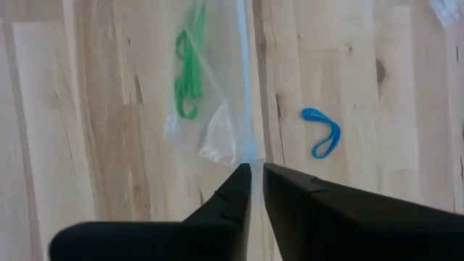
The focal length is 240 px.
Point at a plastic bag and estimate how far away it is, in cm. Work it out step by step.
Position in the image: (208, 122)
Edges: (175, 85), (248, 79)
Size in the image = sqrt((248 - 175)^2 + (85 - 79)^2) = 73 px
Physical size: about 7.3 cm
Depth = focal length * physical size / size in the image = 240 * 7.3 / 73 = 24.0 cm
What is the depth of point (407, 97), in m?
0.26
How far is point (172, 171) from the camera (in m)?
0.23
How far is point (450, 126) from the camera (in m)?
0.27
